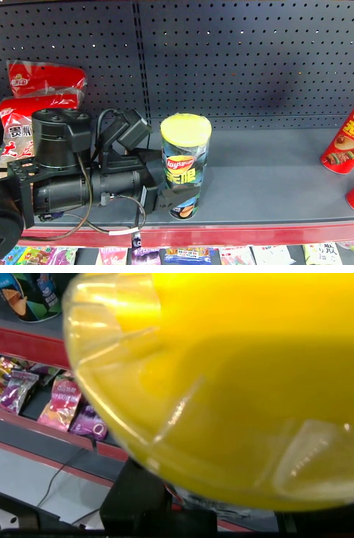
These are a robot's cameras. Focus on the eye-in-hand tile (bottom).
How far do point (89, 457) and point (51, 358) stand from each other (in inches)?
33.35

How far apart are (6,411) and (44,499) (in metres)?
0.496

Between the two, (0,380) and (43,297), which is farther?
(0,380)

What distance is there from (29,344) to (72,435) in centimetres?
45.0

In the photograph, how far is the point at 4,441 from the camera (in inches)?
46.89

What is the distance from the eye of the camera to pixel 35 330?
33.3 cm

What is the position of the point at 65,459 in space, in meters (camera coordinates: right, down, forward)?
(-0.482, 0.238, 1.110)

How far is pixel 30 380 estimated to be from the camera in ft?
2.718

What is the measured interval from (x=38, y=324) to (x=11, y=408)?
0.579 meters

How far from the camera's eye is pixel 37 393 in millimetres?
835

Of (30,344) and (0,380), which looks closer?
(30,344)

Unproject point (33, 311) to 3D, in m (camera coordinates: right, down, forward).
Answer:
(-0.182, -0.121, 0.328)

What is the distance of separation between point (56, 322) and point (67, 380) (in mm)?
489

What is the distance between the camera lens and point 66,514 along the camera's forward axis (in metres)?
1.076

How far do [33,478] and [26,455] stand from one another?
10.9 cm

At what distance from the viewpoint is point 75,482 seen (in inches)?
44.06

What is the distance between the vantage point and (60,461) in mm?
1110

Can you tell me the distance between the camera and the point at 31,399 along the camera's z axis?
32.52 inches

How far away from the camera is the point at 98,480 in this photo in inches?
41.93

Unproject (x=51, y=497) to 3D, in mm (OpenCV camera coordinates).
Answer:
(-542, 400, 1107)
